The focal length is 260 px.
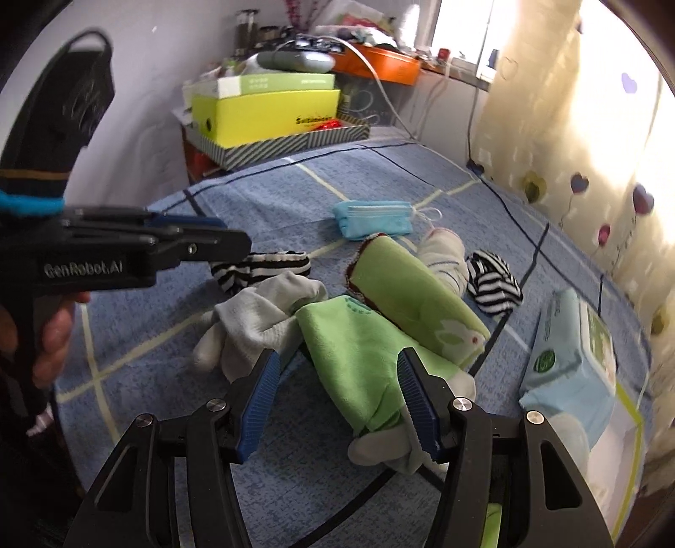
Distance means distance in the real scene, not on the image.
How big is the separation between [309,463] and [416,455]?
0.201 ft

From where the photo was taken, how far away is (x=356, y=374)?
12.8 centimetres

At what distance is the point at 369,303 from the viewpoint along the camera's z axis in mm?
181

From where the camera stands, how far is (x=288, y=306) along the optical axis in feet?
0.484

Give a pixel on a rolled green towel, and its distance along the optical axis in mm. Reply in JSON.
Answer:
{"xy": [414, 295], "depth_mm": 165}

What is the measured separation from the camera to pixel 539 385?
0.141 m

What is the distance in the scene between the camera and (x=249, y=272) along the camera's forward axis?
167 millimetres

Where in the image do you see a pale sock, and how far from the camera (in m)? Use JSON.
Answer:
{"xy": [443, 252], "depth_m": 0.197}

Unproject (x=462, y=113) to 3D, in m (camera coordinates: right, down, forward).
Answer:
(0.300, -0.415, 0.463)

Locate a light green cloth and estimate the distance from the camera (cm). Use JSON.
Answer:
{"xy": [359, 354], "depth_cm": 14.0}

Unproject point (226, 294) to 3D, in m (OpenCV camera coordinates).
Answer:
(-0.087, 0.006, 0.193)

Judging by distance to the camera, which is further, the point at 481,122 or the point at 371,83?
the point at 371,83

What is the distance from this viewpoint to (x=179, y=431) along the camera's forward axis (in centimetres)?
6.3

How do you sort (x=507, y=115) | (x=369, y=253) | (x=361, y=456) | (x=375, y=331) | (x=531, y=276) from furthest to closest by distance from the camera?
(x=507, y=115) > (x=531, y=276) > (x=369, y=253) > (x=375, y=331) > (x=361, y=456)

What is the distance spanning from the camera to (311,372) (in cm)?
16.5

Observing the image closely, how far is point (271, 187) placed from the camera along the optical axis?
0.293 m

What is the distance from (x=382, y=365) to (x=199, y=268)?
0.565 feet

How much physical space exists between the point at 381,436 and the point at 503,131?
55.7cm

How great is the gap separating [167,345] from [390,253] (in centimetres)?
17.6

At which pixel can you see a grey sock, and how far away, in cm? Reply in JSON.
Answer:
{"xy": [262, 320], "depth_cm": 13.7}

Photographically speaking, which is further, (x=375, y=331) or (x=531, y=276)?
(x=531, y=276)

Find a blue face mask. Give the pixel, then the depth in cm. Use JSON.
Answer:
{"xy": [373, 219], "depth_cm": 24.1}
